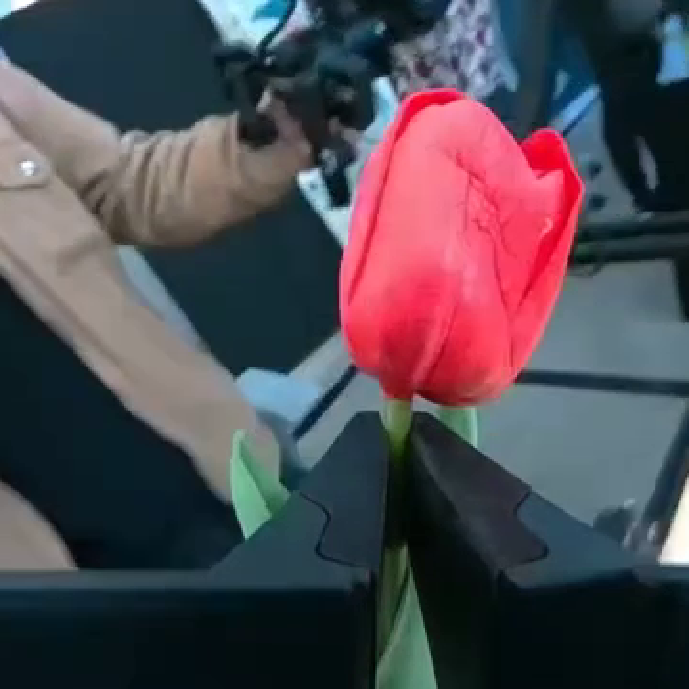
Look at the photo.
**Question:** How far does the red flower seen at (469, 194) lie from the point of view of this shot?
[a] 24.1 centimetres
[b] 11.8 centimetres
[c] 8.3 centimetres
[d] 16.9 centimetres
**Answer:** c

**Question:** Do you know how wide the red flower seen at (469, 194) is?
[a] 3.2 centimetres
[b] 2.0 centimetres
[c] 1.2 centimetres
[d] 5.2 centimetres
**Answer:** a

